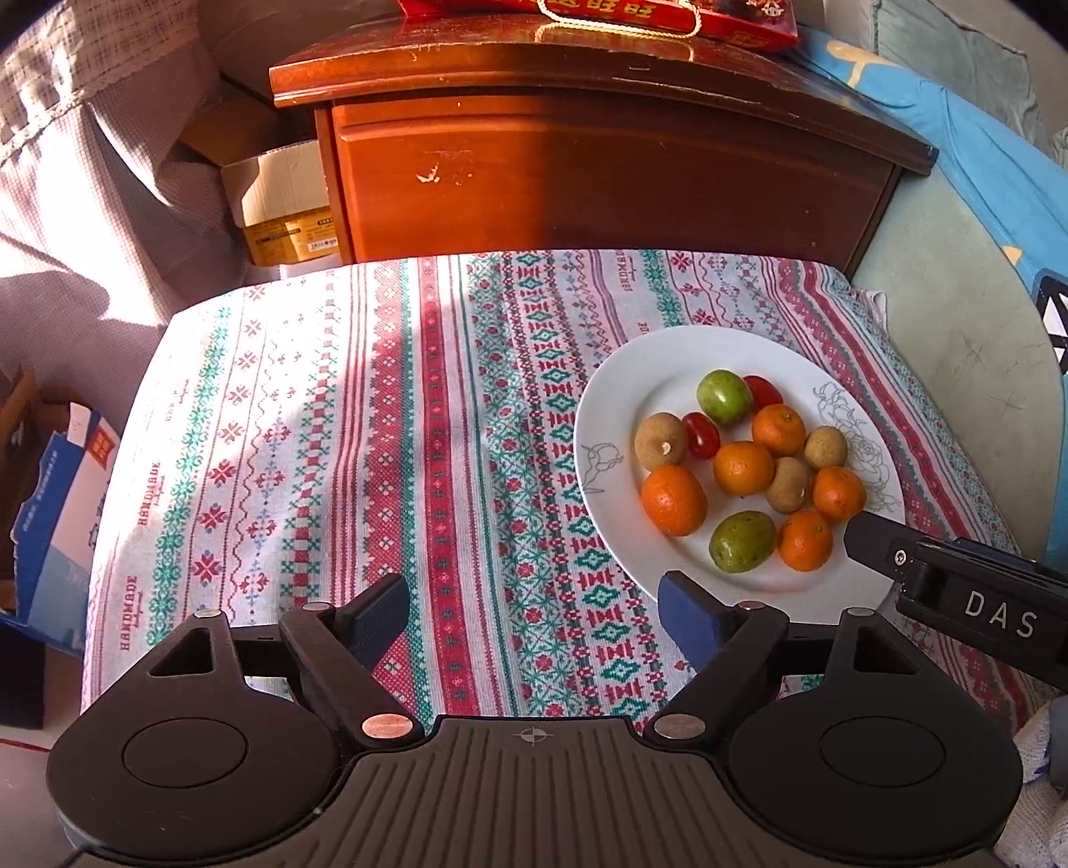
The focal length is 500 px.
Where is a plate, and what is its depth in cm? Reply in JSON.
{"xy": [654, 372], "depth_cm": 28.4}
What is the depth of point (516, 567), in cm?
22.7
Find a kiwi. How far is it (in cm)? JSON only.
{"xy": [661, 435], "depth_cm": 23.6}
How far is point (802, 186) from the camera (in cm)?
30.6
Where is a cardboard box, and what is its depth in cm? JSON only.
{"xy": [276, 191], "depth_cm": 38.0}
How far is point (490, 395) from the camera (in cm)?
27.5
